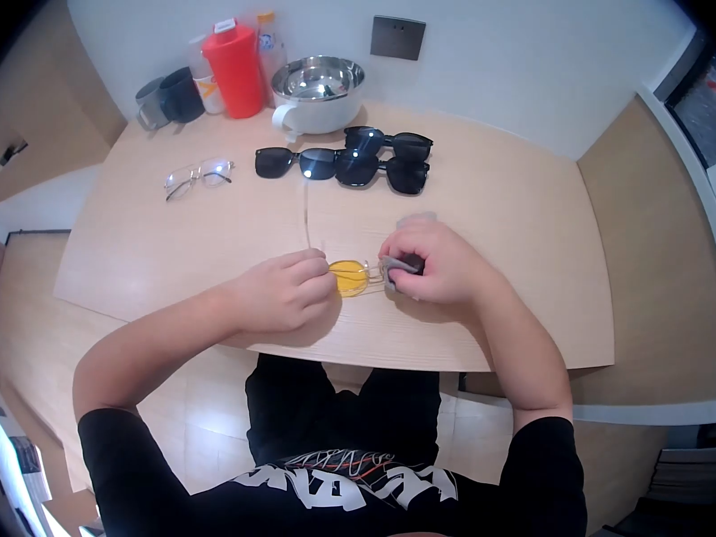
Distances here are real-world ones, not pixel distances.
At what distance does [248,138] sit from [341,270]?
302 millimetres

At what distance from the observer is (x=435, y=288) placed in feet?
0.908

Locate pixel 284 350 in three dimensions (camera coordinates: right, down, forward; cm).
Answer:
(-9.2, 10.2, 32.6)

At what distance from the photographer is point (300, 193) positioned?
40.4cm

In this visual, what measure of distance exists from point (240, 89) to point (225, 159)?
15.5 cm

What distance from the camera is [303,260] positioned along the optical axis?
0.922ft

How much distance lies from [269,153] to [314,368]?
497mm

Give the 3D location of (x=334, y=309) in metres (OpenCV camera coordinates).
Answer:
(-0.028, 0.049, 0.326)

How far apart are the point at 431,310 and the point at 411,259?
8.3 centimetres

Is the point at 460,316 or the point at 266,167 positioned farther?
the point at 266,167

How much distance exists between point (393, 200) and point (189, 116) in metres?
0.478

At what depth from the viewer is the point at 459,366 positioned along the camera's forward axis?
0.332 metres

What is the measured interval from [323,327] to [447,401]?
3.077 ft

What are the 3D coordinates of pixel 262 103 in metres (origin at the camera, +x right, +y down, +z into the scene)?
(-0.191, -0.335, 0.458)

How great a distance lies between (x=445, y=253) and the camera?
0.270 metres

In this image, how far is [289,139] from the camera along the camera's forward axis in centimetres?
42.1

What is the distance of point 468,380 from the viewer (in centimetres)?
98.6

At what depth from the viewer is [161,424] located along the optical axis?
93.7cm

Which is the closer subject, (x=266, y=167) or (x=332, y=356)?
(x=332, y=356)

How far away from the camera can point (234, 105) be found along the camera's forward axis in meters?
0.438
